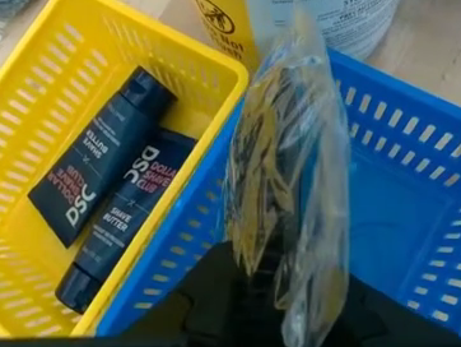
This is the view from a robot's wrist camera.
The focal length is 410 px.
the blue basket near (x=452, y=179) lateral displacement: Right by 9.4 centimetres
the blue basket near (x=452, y=179) z distance from camera: 18.2 centimetres
